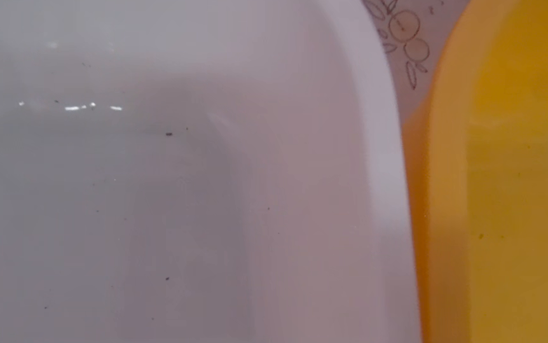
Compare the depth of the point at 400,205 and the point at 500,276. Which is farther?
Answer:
The point at 500,276
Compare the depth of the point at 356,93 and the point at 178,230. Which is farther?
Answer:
The point at 178,230
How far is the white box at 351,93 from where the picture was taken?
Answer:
89mm
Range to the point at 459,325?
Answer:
81mm
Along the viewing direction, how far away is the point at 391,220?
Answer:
83mm
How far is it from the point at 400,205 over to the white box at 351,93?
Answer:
23mm
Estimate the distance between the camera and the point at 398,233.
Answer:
83mm
